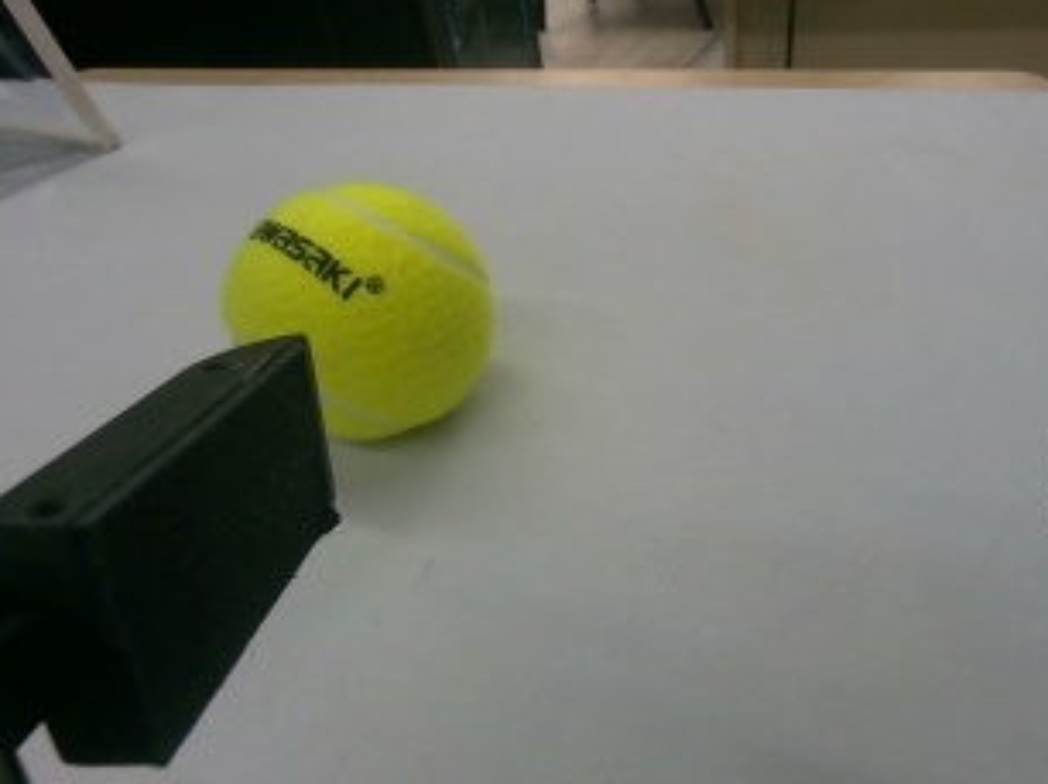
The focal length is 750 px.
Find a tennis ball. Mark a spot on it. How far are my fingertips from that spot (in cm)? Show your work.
Where the fingertips would meet: pixel (697, 430), depth ~ 11.2 cm
Tennis ball: pixel (361, 275), depth ~ 16.7 cm
Forward = object depth - fingertip depth = 16.7 - 11.2 = 5.5 cm
Right of the fingertips ~ -7.1 cm
Down from the fingertips ~ -3.1 cm
Total distance = sqrt(forward**2 + right**2 + down**2) = sqrt(5.5**2 + (-7.1)**2 + (-3.1)**2) = 9.5 cm
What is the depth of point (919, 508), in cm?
17.0
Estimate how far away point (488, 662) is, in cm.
14.9
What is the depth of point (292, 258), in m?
0.17
